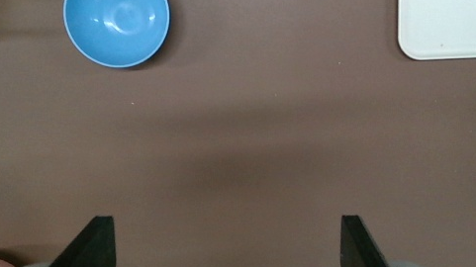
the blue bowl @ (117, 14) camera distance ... 52 cm.
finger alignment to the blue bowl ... Left by 18 cm, then up by 12 cm.
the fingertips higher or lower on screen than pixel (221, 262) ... Higher.
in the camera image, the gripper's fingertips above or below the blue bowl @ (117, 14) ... Below.
